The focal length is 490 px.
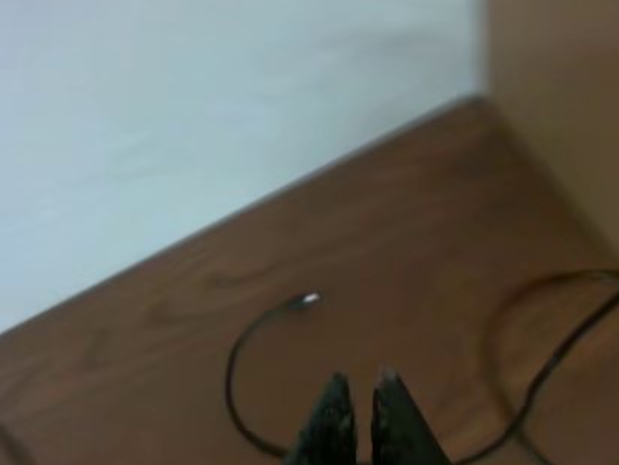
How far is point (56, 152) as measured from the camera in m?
0.461

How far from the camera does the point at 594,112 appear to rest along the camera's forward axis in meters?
0.384

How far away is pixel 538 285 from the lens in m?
0.463

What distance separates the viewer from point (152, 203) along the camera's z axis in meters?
0.552

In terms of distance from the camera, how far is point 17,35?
378mm

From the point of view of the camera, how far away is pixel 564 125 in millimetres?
439

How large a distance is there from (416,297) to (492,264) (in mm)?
85

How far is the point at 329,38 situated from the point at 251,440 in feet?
1.302

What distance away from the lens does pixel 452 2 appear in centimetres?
49.4

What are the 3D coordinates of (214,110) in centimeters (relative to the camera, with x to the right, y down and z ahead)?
(-9.2, -11.9, 49.1)

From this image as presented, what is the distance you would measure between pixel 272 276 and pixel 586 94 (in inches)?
14.24

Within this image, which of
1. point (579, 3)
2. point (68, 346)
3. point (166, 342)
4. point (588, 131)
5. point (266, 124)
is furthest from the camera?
point (68, 346)

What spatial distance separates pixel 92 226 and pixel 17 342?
20.0 cm

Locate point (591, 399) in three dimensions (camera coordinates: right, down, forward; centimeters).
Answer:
(24.7, 14.7, 40.2)

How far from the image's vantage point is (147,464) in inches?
19.61

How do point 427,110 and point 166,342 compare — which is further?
point 427,110

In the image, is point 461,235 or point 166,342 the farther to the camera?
point 166,342

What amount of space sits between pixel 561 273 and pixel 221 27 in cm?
39.1

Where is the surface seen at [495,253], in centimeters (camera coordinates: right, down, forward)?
(19.5, 2.2, 49.3)

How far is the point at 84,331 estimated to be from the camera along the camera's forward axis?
59.9cm

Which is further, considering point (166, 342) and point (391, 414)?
point (166, 342)

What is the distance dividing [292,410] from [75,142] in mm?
320

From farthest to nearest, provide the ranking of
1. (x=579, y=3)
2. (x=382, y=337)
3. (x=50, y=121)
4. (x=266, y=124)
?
(x=266, y=124)
(x=382, y=337)
(x=50, y=121)
(x=579, y=3)
